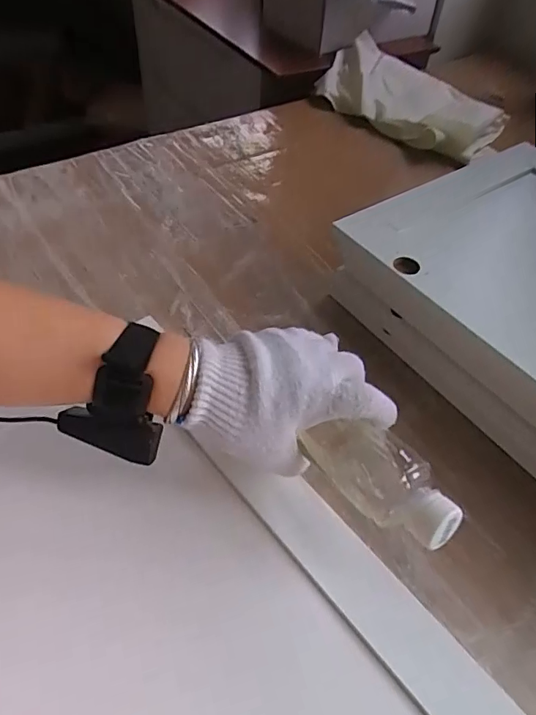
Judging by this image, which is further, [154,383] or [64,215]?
[64,215]

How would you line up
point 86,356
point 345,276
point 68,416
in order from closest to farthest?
point 86,356 → point 68,416 → point 345,276

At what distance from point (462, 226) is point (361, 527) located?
1.140ft

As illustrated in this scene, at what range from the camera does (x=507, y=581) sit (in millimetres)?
392

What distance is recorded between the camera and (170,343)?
335 millimetres

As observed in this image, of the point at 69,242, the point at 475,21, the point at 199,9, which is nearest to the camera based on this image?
the point at 69,242

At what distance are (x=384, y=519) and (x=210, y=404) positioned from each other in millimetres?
141

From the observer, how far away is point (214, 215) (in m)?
0.675

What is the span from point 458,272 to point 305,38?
2.411 ft

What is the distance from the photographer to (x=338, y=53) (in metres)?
0.933

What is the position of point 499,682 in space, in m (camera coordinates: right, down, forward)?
(0.160, 0.225, 0.342)

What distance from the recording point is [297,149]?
0.804 metres

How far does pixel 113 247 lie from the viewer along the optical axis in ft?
2.059

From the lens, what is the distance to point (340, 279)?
57.2 cm

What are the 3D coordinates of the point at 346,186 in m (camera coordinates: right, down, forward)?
(0.120, -0.261, 0.753)

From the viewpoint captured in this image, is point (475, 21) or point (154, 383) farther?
point (475, 21)

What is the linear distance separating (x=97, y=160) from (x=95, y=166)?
0.049 ft

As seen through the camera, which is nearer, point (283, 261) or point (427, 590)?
point (427, 590)

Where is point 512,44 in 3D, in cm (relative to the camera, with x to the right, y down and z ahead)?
(51.3, -65.5, 103.2)

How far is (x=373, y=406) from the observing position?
1.130 feet

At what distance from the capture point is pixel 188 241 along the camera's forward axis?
2.126 feet

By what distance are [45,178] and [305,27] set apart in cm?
61.4

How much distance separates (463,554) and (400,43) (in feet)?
3.423
